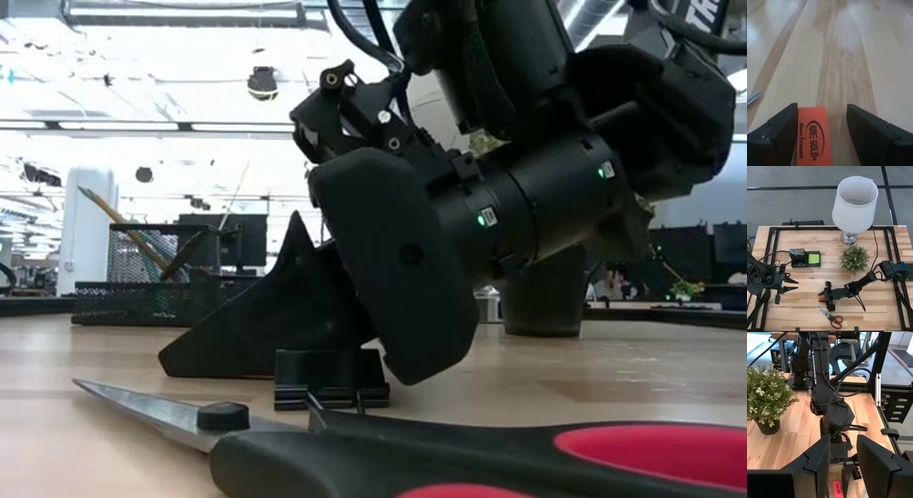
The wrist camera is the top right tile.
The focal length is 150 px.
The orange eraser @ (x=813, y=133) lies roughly 2.1 cm from the fingertips.
